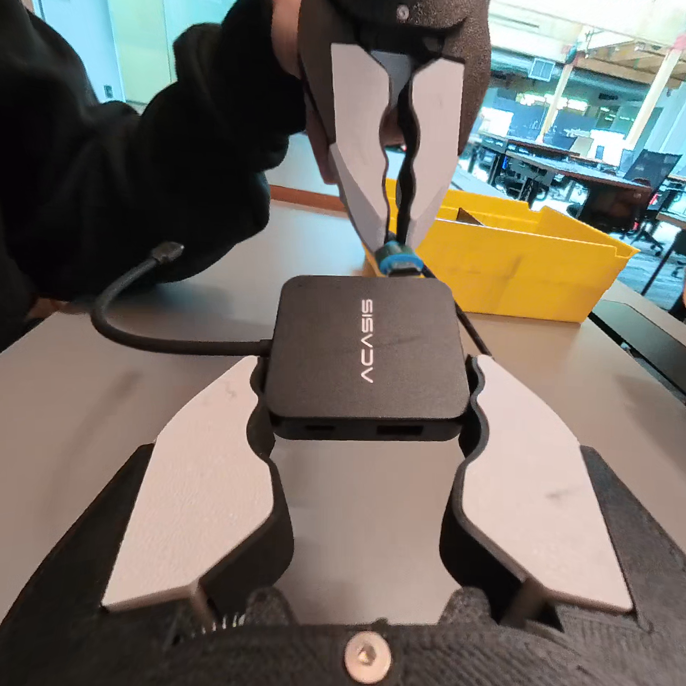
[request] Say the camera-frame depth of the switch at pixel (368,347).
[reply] 12.5 cm
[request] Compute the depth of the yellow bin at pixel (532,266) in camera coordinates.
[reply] 44.2 cm
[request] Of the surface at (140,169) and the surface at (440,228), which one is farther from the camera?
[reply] the surface at (440,228)
